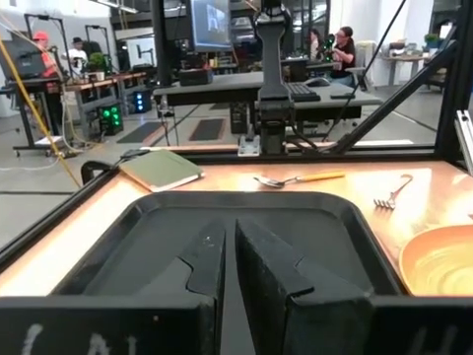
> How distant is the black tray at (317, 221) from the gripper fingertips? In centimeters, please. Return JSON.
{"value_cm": 39.6}
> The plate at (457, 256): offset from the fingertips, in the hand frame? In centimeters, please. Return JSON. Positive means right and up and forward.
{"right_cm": 28.7, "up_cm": -15.3, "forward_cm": 21.8}
